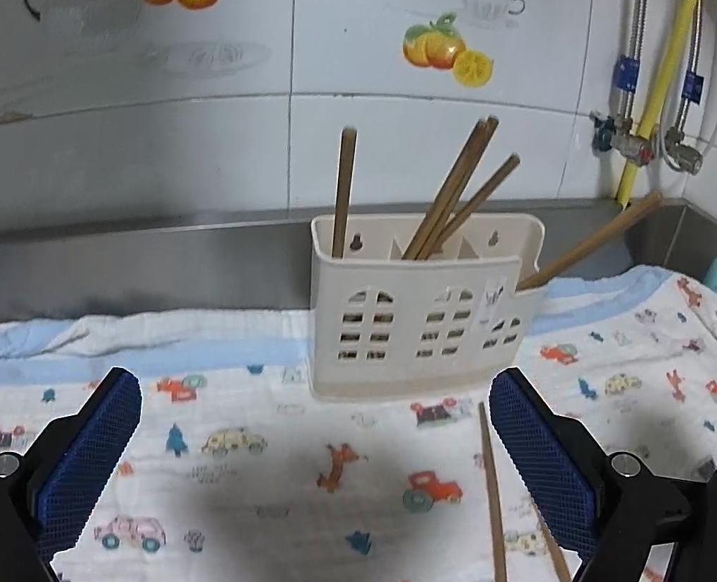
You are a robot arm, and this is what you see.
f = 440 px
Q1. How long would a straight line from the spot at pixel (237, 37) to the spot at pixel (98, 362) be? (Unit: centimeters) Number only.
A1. 31.5

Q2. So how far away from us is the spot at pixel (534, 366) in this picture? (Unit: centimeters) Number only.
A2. 41.4

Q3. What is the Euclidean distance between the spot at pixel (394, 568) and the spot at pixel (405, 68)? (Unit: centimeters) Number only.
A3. 39.7

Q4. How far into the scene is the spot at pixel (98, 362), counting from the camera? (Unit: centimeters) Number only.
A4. 35.0

